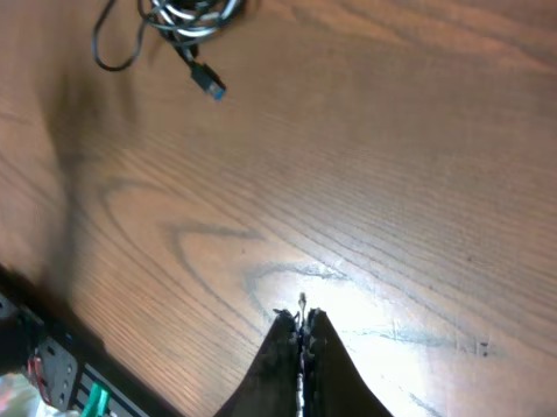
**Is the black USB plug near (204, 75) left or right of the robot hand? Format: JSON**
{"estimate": "left"}

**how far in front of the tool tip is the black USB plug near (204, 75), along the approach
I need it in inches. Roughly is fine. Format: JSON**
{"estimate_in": 12}

